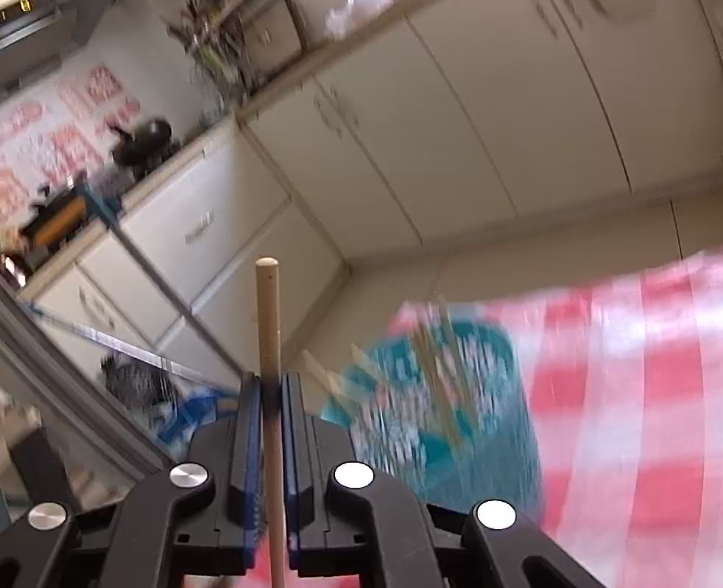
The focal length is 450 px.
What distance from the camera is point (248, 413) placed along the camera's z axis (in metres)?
0.10

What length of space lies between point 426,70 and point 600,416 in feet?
3.39

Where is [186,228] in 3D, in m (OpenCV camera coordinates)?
(-0.526, -0.201, 1.293)

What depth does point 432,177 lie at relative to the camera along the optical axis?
4.443 ft

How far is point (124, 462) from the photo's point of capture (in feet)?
2.00

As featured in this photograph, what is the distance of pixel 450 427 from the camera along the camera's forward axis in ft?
1.00

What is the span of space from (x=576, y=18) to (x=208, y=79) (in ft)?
5.34

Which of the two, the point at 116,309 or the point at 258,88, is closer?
the point at 116,309

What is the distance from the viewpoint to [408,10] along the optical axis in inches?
39.05

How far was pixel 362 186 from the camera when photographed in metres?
1.49

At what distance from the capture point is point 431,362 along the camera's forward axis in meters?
0.31

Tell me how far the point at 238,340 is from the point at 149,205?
50.1 cm

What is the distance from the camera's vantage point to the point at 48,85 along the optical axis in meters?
1.40

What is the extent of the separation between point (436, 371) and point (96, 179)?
5.556 feet

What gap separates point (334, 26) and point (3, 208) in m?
1.35

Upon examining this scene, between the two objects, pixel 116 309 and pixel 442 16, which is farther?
pixel 116 309

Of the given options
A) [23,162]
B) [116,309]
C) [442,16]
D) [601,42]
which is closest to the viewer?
[601,42]

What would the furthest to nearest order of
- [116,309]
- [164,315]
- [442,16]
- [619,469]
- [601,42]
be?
[164,315]
[116,309]
[442,16]
[601,42]
[619,469]

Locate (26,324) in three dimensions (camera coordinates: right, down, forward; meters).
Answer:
(-0.474, 0.049, 0.520)

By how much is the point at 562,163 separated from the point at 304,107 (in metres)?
0.80

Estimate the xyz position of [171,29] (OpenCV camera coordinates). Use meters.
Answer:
(-0.835, -1.241, 1.717)

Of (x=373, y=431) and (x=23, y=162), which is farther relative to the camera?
(x=23, y=162)

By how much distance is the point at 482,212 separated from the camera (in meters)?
1.36
